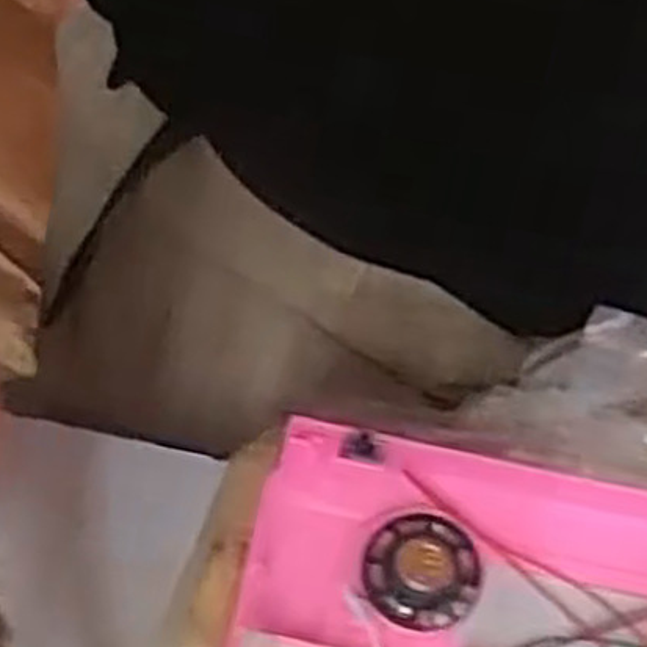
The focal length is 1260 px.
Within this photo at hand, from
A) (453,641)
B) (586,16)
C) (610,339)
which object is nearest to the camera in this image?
(453,641)

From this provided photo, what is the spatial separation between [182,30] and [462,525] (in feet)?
0.747

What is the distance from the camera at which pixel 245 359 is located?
17.59 inches

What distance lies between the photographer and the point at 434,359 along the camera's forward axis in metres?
0.449

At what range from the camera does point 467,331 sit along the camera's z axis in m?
0.447

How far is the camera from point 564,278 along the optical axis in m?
0.440

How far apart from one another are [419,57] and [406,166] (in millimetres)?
37

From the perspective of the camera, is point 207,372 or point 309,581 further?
point 207,372

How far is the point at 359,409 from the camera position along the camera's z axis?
0.439 meters

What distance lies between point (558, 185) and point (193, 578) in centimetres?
21.0

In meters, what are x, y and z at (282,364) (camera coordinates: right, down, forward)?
(-0.014, 0.014, 0.444)

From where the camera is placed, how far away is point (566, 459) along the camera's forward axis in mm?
317

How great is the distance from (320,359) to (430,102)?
9.6 cm

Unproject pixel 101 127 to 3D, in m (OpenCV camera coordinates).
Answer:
(-0.085, -0.074, 0.484)

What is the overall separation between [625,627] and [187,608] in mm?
103

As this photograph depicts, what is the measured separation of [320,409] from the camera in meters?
0.440

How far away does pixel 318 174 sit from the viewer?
465 millimetres

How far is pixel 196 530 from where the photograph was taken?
335mm

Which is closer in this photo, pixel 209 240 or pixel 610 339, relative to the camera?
pixel 610 339

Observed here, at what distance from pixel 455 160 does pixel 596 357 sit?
0.439 feet

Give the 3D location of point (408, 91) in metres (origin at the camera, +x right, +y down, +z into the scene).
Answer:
(0.028, -0.079, 0.458)

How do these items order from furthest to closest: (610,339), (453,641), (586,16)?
(586,16) → (610,339) → (453,641)
